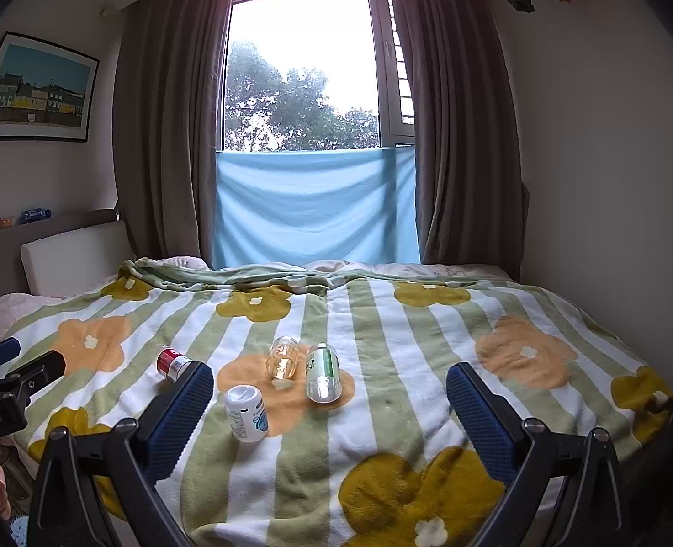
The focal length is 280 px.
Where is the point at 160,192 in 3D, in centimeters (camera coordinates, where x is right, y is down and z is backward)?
(-86.0, -41.2, -114.8)

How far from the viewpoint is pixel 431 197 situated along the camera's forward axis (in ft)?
4.127

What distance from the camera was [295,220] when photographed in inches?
56.12

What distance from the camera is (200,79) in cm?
102.0

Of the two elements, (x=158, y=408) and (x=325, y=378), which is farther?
(x=325, y=378)

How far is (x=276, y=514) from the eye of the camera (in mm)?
252

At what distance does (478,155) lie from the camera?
1179mm

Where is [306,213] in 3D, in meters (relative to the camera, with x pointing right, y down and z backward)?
(-0.153, -0.308, -1.420)

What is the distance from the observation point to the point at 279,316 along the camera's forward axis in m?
0.803

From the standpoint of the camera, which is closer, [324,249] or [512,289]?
[512,289]

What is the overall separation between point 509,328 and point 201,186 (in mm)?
1372

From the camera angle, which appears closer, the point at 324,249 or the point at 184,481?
the point at 184,481

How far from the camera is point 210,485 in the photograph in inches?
10.73

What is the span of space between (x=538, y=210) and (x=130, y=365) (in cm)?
164.2

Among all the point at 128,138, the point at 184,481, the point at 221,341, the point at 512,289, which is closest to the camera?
the point at 184,481

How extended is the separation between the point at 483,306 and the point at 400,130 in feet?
3.459

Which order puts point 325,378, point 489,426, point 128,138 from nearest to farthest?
point 489,426 → point 325,378 → point 128,138

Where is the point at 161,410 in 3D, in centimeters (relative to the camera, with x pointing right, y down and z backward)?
(-5.9, 4.6, -7.3)

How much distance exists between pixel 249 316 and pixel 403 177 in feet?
3.478

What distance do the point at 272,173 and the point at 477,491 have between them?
146.6cm

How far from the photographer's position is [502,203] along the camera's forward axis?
1238 mm

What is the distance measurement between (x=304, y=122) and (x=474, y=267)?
1.128 metres

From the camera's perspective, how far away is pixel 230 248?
145.5 centimetres
